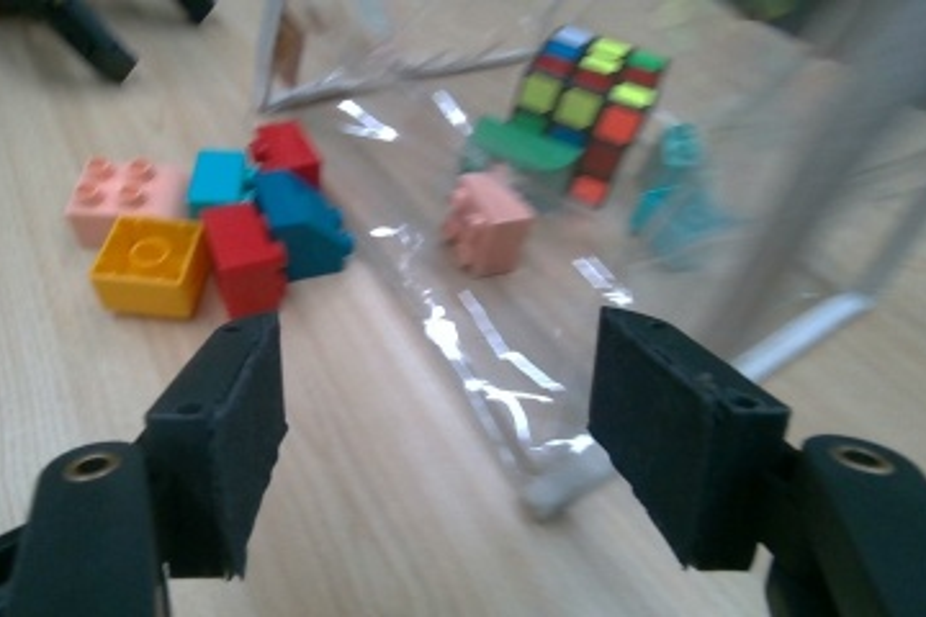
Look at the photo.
- Let's figure out how wide the pink brick at <487, 222> is.
- 3.3cm
- How far does the pink brick at <487, 222> lie from the point of view of this shot?
- That's 21.7cm.
